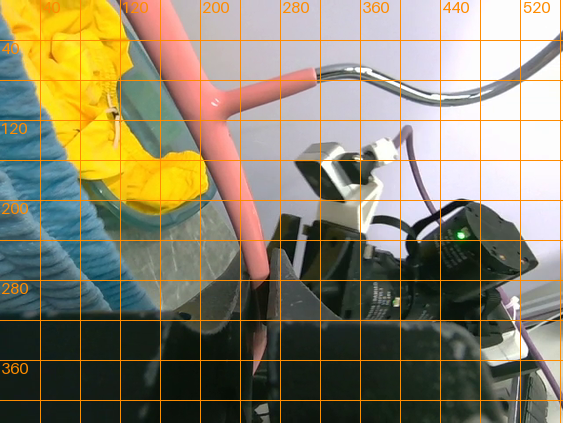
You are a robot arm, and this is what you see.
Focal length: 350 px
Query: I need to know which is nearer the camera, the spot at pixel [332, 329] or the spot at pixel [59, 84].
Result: the spot at pixel [332, 329]
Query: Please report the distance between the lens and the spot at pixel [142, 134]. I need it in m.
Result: 0.589 m
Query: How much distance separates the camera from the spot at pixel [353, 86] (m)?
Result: 0.598 m
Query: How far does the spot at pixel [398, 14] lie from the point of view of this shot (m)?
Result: 0.543 m
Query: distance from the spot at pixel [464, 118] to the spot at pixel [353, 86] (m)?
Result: 0.197 m
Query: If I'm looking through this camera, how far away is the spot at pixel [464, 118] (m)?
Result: 0.584 m
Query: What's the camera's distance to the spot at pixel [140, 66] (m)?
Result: 0.572 m
